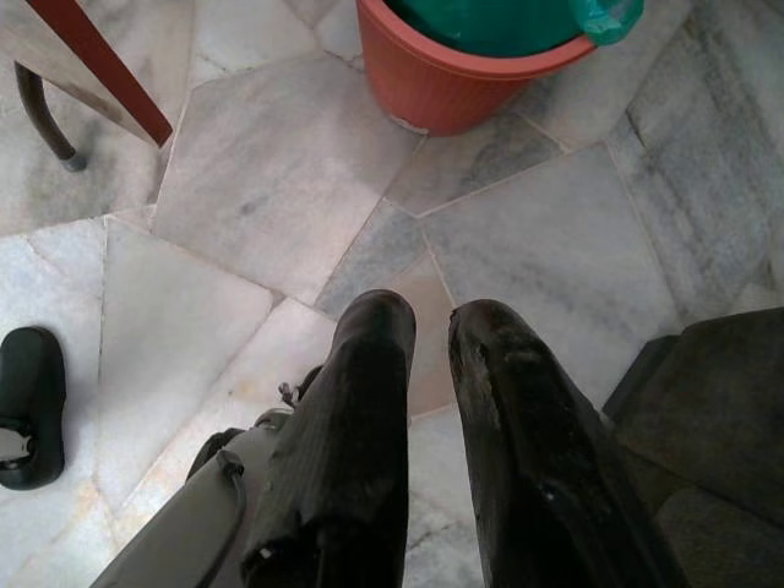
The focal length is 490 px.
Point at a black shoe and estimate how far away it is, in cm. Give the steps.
Location: (31, 354)
Edge pixels: (33, 327), (33, 488)
Size in pixels = 488 - 327 = 161 px
Real size ≈ 18.9 cm
Depth = focal length * real size / size in pixels = 490 * 18.9 / 161 = 57.5 cm
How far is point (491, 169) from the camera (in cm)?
66.1
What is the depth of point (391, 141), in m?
0.649
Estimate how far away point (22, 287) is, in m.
0.605
